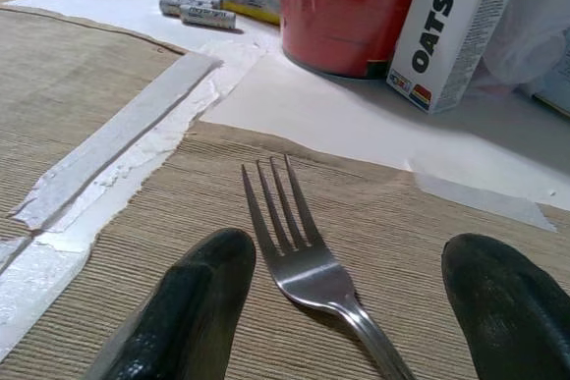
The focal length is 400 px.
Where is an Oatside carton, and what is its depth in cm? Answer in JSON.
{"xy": [453, 18], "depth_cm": 23.1}
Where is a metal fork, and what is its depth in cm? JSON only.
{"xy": [305, 268], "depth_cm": 14.6}
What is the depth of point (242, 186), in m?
0.178
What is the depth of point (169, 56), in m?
0.270
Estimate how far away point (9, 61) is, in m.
0.230
